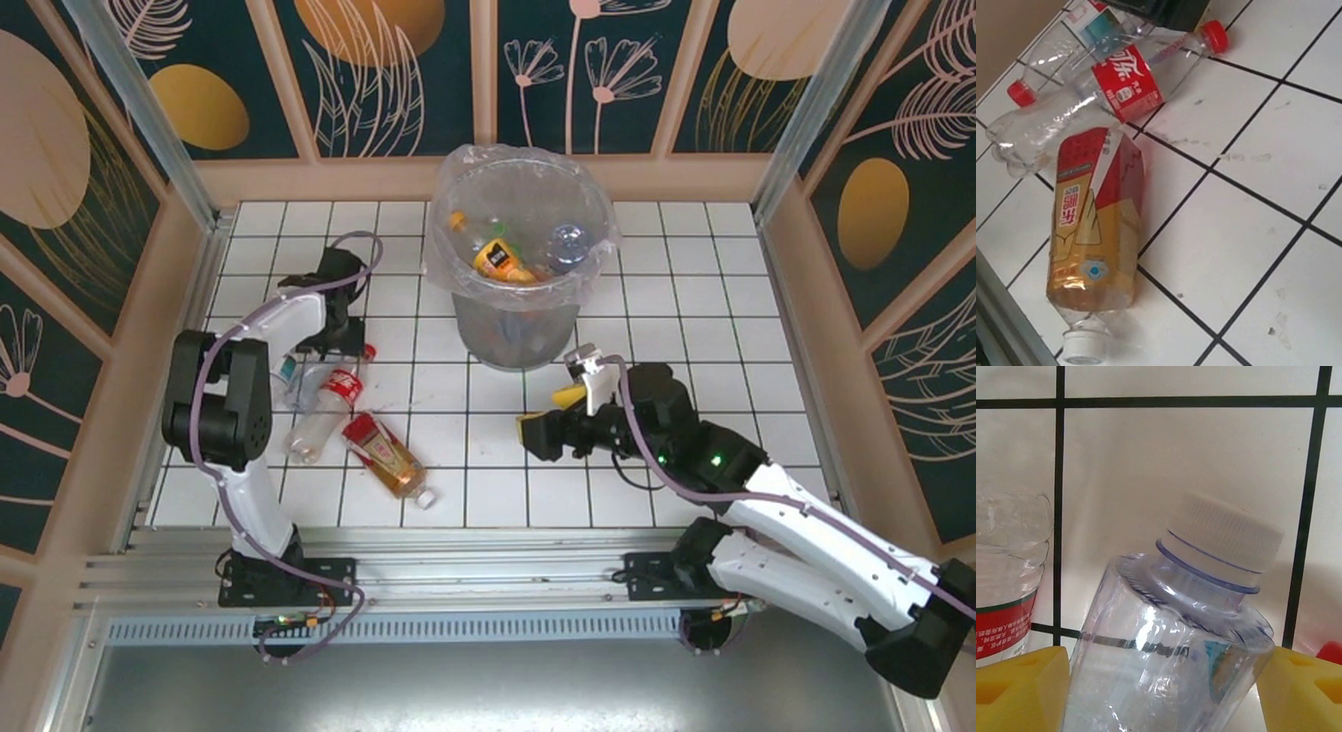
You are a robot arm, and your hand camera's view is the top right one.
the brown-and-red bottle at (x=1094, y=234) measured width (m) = 0.067
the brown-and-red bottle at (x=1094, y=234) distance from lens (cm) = 33.3
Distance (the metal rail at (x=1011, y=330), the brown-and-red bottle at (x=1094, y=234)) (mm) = 145
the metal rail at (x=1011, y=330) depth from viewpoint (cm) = 40.9
